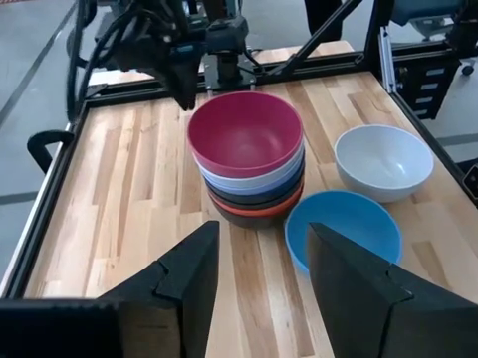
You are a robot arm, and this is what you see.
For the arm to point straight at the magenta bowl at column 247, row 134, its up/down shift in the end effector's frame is 4 centimetres down.
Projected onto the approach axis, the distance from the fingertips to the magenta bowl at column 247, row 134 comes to 37 centimetres.
